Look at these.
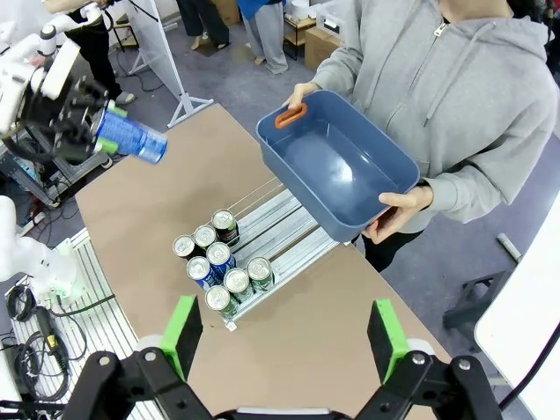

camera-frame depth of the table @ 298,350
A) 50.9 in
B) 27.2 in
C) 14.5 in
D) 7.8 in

B

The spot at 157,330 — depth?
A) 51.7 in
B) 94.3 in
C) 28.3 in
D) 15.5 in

C

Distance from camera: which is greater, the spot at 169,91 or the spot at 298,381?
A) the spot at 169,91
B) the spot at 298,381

A

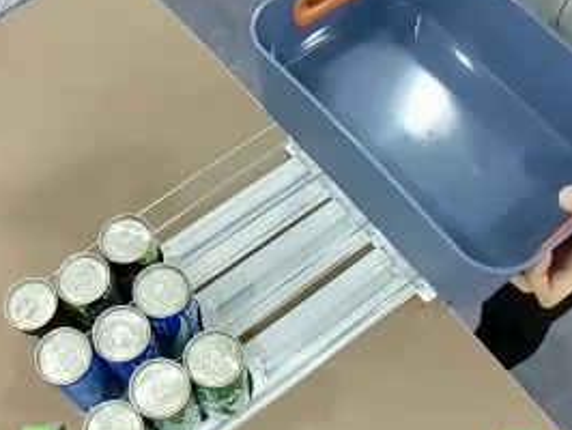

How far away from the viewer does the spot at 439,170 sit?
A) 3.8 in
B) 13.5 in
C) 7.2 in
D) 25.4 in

D

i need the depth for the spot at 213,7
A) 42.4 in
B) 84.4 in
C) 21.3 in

B

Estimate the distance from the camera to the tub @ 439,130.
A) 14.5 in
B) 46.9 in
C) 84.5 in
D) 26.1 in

D

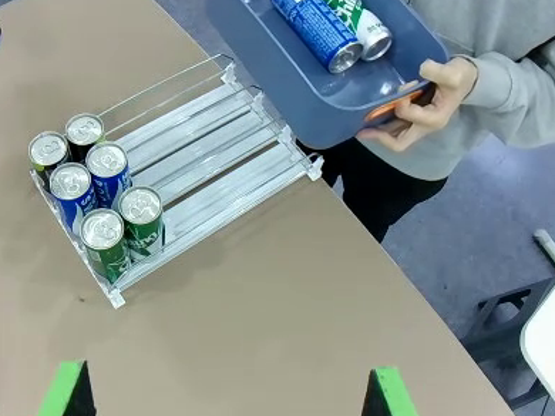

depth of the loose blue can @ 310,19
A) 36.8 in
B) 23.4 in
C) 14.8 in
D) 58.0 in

B

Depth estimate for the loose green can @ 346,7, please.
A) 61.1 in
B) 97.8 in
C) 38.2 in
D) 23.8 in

D

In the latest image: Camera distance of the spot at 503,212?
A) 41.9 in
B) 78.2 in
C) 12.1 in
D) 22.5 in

B

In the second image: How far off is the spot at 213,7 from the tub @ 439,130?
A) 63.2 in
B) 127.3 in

A

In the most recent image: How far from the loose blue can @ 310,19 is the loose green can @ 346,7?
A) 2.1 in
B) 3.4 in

A

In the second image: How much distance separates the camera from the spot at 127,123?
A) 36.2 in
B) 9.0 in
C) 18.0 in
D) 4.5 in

A

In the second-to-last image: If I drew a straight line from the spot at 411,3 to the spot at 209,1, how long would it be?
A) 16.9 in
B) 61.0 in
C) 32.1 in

B

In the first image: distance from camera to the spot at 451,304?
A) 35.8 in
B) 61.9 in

B

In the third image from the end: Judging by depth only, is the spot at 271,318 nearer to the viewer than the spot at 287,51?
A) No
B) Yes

B

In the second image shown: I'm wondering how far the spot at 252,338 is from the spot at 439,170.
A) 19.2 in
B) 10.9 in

B

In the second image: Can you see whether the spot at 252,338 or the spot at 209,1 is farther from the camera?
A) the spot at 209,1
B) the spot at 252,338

A

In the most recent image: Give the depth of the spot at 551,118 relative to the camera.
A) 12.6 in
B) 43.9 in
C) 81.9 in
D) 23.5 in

D

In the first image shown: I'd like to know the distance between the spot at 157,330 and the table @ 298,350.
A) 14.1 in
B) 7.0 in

A

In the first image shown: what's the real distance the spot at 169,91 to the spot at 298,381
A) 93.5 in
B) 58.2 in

A

